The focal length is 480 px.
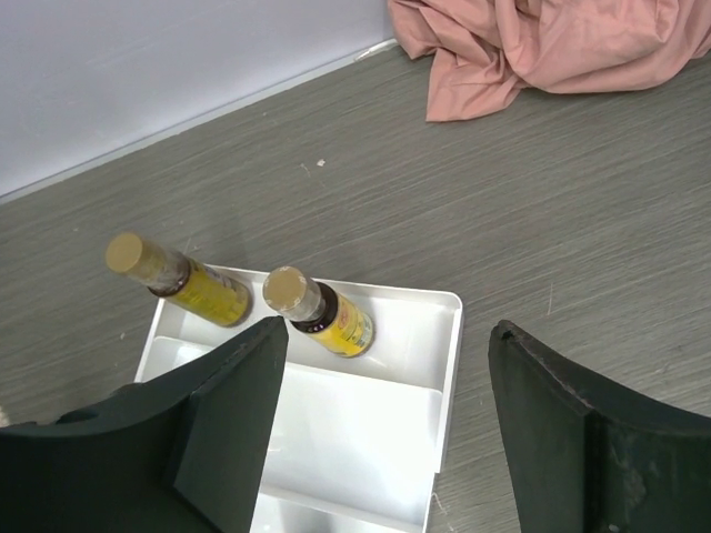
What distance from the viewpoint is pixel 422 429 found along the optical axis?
0.385 metres

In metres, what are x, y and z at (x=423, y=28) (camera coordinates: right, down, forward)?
(0.069, -0.237, 0.474)

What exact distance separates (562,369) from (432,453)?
0.308 m

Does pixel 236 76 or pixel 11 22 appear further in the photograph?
pixel 236 76

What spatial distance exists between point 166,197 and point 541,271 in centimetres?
39.4

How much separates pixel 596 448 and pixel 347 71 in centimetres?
51.6

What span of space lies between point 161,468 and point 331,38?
0.528 m

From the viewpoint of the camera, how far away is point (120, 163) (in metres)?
0.566

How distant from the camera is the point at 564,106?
1.458 ft

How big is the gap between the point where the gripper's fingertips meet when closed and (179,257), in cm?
25.7

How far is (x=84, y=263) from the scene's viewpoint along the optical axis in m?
0.534

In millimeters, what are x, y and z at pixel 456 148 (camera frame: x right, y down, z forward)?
(98, -115, 461)

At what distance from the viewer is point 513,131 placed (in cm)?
45.0

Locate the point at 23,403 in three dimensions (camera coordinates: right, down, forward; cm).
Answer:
(-32.7, 13.6, 49.7)

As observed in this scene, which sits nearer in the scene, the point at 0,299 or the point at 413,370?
the point at 413,370

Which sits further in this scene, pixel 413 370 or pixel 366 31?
pixel 366 31

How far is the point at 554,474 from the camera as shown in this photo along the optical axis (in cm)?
8.7

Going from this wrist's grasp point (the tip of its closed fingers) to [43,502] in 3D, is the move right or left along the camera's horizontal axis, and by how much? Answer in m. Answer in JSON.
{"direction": "left", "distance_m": 0.043}

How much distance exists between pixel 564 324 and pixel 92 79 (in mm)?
512

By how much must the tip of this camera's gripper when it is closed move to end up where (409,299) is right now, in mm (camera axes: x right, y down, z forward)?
(38, 8, 264)

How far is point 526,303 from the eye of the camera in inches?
15.63

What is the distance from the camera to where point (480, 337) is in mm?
399

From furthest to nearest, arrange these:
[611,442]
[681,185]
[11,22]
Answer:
[11,22], [681,185], [611,442]

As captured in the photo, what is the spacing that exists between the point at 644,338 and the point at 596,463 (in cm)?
35.4

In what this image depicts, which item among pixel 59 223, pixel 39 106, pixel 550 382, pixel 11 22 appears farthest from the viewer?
pixel 59 223

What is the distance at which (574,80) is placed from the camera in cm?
41.2

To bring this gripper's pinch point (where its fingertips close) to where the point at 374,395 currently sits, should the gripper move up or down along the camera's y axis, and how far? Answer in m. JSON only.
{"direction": "down", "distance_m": 0.090}
